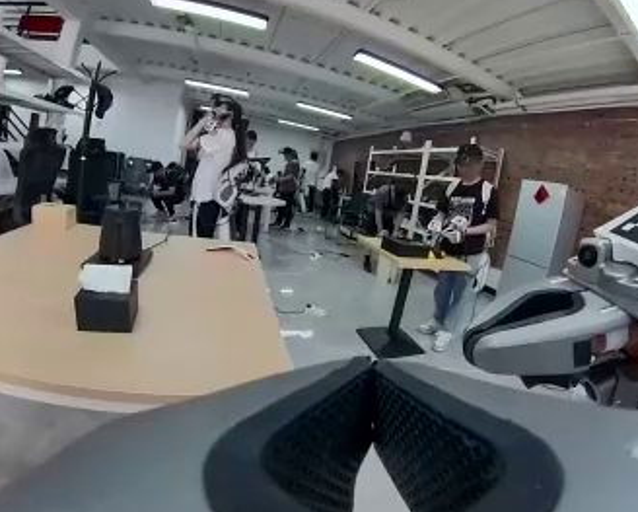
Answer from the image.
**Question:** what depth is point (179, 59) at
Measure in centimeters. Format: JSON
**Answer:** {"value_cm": 430.4}

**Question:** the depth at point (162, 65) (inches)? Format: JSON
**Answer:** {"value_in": 181.8}

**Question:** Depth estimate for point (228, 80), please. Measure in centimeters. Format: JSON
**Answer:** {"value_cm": 491.2}

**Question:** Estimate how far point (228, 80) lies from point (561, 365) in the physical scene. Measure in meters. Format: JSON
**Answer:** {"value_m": 6.120}

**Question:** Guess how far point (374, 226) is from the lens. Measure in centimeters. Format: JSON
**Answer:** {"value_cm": 357.8}

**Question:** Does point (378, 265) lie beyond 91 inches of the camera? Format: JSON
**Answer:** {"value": true}

